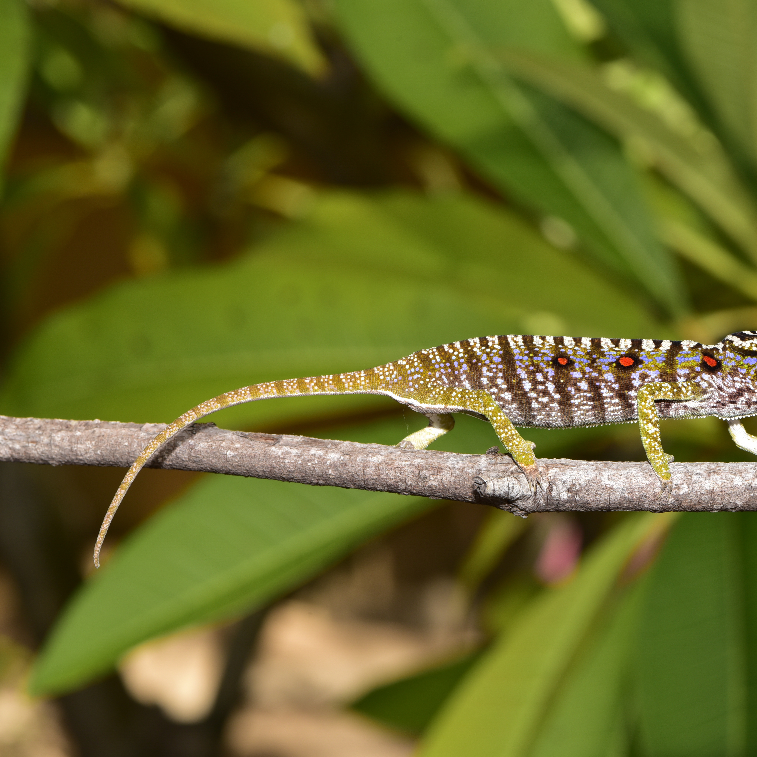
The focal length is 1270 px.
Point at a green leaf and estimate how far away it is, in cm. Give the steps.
Position in the image: (307, 311)
Edges: (3, 379), (584, 265)
Span in the image = sqrt((584 - 3)^2 + (379 - 265)^2) = 592 px
Actual span: about 17.3 cm
Distance = focal length * actual span / span in the image = 1270 * 17.3 / 592 = 37.1 cm
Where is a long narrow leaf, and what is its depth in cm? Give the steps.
Position in the image: (211, 564)
Edges: (40, 653), (428, 500)
Span in the image = sqrt((428 - 40)^2 + (653 - 500)^2) = 417 px
Actual span: about 11.3 cm
Distance = focal length * actual span / span in the image = 1270 * 11.3 / 417 = 34.4 cm
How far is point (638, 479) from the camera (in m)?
0.227
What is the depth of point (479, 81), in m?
0.379
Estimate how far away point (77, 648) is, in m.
0.336
